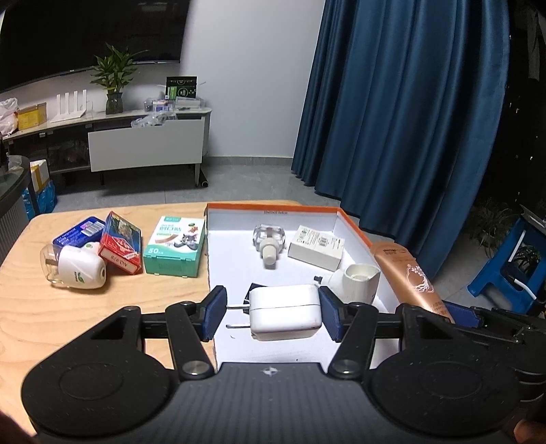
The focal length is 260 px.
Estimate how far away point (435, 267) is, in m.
0.886
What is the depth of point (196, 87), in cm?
139.3
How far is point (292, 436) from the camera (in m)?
0.037
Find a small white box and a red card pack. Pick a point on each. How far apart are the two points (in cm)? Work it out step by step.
Small white box: pixel (313, 247), depth ~ 35.5 cm
Red card pack: pixel (120, 241), depth ~ 28.8 cm
Difference across the image ~ 25.4 cm
Depth difference = 35.5 - 28.8 = 6.7 cm
Total distance = sqrt(difference across the image**2 + depth difference**2) = sqrt(25.4**2 + 6.7**2) = 26.3 cm
